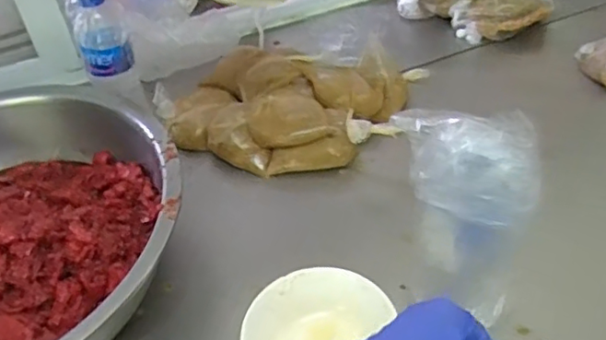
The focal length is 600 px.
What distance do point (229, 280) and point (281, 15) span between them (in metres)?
0.503

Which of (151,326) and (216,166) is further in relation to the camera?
(216,166)

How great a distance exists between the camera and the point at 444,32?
39.59 inches

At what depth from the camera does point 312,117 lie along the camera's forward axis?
74.4cm

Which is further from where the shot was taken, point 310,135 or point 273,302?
point 310,135

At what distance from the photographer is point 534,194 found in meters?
0.462

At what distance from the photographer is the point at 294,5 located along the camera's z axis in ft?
3.354

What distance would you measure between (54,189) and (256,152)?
0.796 feet

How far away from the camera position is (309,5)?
1.026 m

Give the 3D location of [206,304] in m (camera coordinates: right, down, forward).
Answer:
(-0.105, 0.147, 0.658)

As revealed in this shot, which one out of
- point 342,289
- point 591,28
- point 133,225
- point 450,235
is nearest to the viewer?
point 450,235

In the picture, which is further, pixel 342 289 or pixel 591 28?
pixel 591 28

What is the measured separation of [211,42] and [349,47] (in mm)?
216

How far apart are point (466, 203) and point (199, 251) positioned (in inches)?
13.54

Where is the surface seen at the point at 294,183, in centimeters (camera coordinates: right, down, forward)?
(-1.1, 1.8, 76.5)

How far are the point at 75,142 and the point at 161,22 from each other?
26.2cm

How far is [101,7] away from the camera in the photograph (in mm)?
712

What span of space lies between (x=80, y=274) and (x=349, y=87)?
42.0 centimetres

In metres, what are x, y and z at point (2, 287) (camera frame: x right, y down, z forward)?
(-0.284, 0.111, 0.567)

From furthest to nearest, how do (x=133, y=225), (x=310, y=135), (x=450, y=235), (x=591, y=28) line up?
(x=591, y=28) > (x=310, y=135) > (x=133, y=225) > (x=450, y=235)

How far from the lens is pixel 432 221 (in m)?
0.514

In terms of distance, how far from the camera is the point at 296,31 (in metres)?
1.010

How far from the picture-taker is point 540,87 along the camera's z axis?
856 mm
